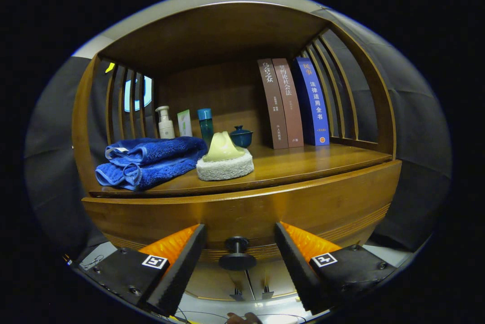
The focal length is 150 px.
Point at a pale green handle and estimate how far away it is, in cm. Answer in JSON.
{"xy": [223, 149], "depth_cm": 17.3}
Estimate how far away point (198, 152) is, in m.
0.267
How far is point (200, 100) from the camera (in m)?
0.441
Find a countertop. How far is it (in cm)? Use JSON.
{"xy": [309, 165], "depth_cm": 16.9}
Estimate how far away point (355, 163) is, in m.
0.145
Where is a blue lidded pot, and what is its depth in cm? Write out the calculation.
Pixel: (241, 136)
Opposite edges: (232, 131), (251, 143)
Apparent size = √((251 − 232)² + (143 − 131)²) = 22 px
True size ≈ 5.7 cm
Depth = focal length × true size ÷ apparent size = 150 × 5.7 ÷ 22 = 38.9 cm
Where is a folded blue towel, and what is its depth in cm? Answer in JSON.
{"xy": [151, 161], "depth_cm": 17.8}
